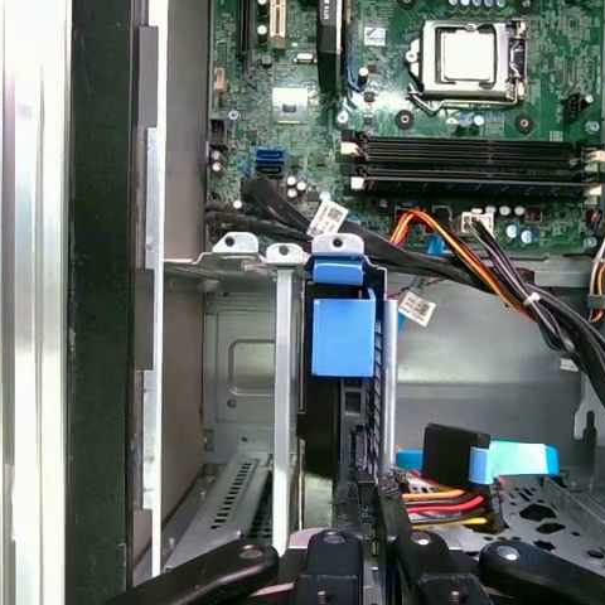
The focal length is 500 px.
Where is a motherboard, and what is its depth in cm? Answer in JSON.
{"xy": [454, 110], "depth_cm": 30.9}
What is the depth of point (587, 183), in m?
0.294
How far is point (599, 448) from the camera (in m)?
0.312
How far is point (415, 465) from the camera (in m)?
0.209
